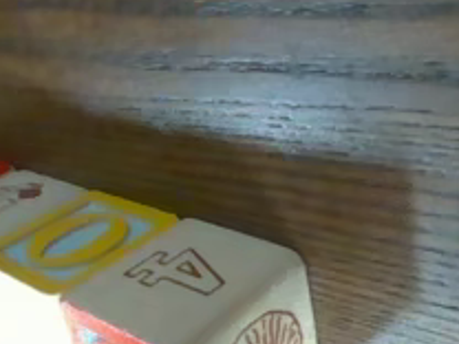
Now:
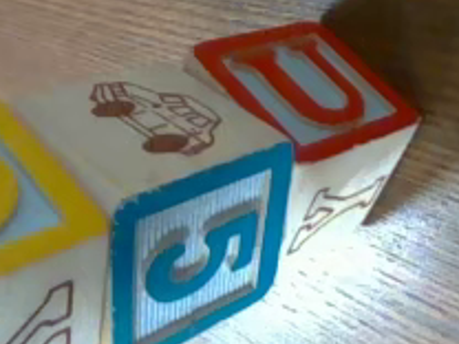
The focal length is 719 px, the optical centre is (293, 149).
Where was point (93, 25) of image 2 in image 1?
out of view
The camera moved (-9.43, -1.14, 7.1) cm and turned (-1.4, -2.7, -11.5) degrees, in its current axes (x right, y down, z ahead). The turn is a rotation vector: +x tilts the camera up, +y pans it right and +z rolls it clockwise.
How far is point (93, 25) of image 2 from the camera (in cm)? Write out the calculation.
Match in image 1: out of view, so can't triangulate
Depth by eye: about 19.9 cm
